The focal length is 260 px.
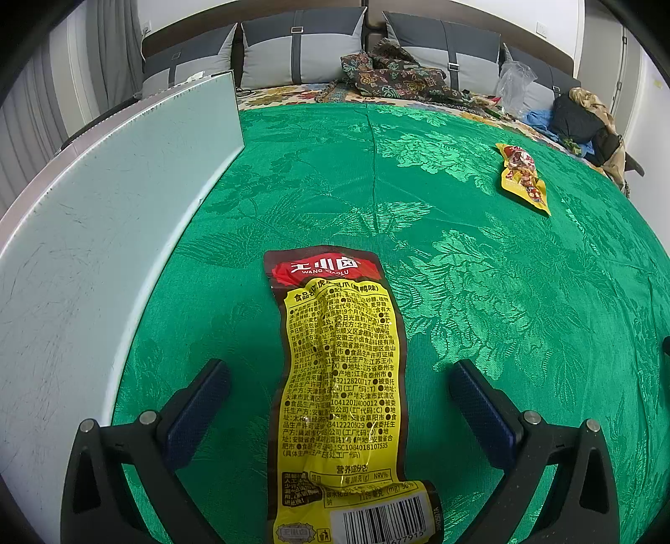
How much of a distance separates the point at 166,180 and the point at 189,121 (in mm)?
56

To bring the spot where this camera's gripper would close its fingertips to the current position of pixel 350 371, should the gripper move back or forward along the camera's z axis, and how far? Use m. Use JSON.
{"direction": "back", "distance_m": 0.037}

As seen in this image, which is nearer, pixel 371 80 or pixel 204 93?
pixel 204 93

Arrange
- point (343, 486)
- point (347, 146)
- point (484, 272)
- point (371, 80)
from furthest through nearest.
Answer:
point (371, 80) > point (347, 146) > point (484, 272) > point (343, 486)

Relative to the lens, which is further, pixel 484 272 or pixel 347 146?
pixel 347 146

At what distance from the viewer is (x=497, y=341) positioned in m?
0.116

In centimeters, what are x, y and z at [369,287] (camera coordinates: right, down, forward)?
(1.5, 0.0, 12.2)

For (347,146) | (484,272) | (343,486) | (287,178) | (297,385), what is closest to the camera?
(343,486)

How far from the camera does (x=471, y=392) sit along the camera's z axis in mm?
84

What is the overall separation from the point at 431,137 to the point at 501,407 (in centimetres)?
32.2

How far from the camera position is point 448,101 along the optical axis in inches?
25.85

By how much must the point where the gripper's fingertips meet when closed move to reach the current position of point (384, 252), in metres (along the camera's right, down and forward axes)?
(0.028, -0.056, 0.022)

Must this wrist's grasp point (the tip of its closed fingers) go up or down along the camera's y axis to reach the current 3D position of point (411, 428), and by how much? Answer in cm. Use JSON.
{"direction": "down", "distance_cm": 2.5}

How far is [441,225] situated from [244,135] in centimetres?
27.8

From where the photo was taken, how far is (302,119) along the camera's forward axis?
12.26 inches

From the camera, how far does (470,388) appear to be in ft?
0.279

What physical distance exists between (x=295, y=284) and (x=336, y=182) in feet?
0.370

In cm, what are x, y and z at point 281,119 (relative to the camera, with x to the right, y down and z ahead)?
(-8.1, -24.5, 31.5)

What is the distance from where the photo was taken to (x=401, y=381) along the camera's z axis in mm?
101

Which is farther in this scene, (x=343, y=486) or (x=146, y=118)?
(x=146, y=118)

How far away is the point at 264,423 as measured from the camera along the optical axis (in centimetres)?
9.6

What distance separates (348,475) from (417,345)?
2.67 inches

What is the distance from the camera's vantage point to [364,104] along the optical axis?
360 mm

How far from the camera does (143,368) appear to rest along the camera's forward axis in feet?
0.349

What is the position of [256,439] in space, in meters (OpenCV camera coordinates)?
(-0.034, 0.065, 0.092)

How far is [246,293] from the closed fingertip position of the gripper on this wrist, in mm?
58

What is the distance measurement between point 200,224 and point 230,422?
0.145m
